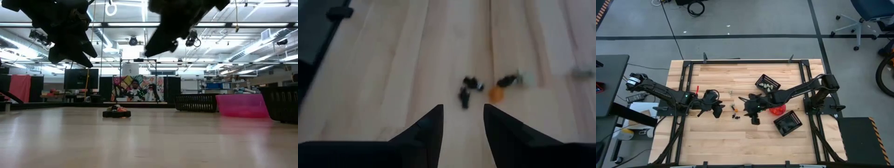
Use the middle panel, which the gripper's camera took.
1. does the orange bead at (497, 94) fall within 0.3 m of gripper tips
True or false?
true
